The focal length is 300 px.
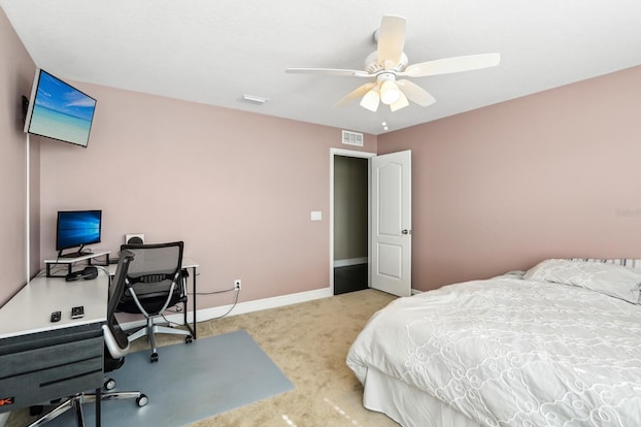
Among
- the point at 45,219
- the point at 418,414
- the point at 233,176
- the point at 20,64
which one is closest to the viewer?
the point at 418,414

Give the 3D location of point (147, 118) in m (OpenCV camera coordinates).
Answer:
(-1.81, -1.00, 3.17)

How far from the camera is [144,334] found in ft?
9.40

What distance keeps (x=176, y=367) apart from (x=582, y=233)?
3.79 m

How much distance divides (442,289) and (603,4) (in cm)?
207

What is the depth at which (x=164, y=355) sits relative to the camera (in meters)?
2.69

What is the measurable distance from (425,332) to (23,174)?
119 inches

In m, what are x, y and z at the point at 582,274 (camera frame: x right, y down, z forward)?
(2.10, 0.49, 2.40)

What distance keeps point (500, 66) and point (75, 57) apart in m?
3.44

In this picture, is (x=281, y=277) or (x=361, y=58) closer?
(x=361, y=58)

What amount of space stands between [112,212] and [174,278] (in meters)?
1.04

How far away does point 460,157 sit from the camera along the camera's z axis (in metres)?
3.77

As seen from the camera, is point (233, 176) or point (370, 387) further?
point (233, 176)

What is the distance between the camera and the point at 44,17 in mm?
1895

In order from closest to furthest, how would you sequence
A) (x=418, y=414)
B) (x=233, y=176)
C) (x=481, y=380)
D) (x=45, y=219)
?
1. (x=481, y=380)
2. (x=418, y=414)
3. (x=45, y=219)
4. (x=233, y=176)

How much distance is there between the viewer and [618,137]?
2.58 meters

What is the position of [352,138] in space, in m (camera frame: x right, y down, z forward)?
(0.50, -1.16, 4.64)

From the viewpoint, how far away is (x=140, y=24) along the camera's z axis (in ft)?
6.43

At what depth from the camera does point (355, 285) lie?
5082 millimetres

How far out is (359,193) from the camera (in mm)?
6711

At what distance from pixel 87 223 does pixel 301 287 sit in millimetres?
2563

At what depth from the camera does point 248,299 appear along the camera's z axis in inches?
150

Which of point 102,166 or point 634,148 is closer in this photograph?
point 634,148
